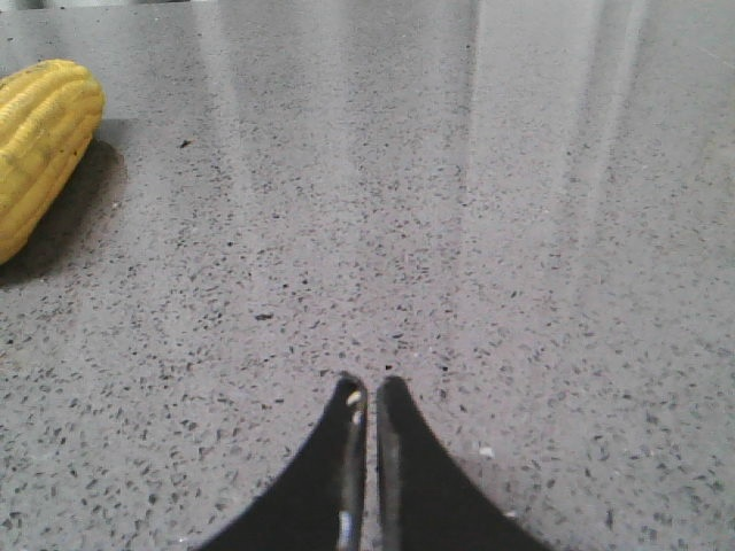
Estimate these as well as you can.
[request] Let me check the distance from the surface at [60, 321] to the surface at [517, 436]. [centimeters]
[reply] 15.9cm
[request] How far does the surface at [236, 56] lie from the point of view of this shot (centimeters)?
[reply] 44.2cm
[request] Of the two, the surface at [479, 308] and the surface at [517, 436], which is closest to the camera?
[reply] The surface at [517, 436]
